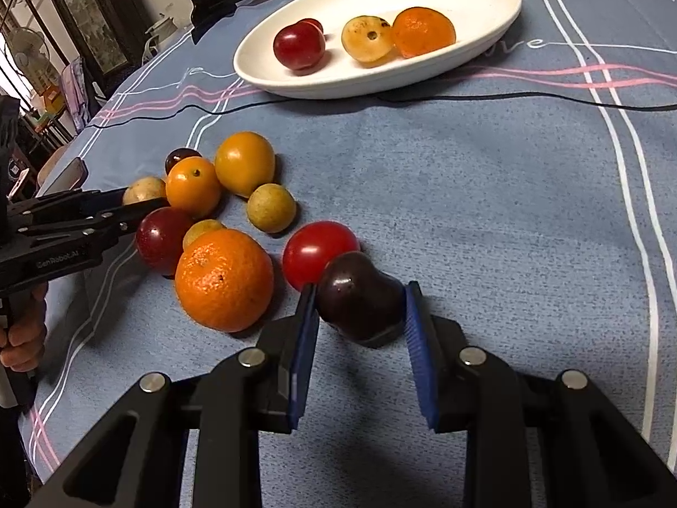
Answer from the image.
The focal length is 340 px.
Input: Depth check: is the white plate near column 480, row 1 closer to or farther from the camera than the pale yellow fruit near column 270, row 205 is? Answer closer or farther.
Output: farther
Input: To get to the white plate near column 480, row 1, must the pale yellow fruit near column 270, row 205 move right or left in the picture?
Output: right
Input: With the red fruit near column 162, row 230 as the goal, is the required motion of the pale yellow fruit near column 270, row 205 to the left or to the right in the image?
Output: left
